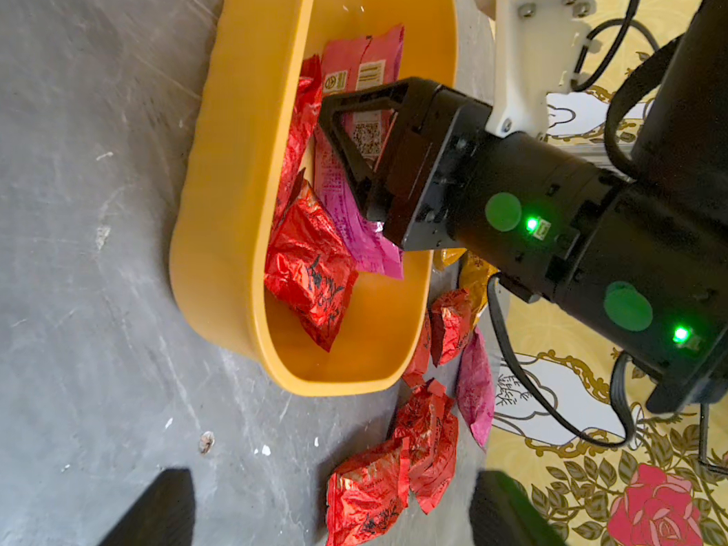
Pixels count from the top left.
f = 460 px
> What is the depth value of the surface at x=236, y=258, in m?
Looking through the camera, the surface at x=236, y=258 is about 0.160 metres away.
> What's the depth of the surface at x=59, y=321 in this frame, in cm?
The range from the camera to the surface at x=59, y=321 is 16.0 centimetres.
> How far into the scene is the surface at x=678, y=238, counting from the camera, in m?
The surface at x=678, y=238 is at a depth of 0.167 metres.
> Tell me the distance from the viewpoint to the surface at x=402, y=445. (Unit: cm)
The range from the camera to the surface at x=402, y=445 is 39.1 centimetres.
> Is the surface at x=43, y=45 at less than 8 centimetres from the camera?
no
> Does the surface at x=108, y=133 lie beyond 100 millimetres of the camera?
yes
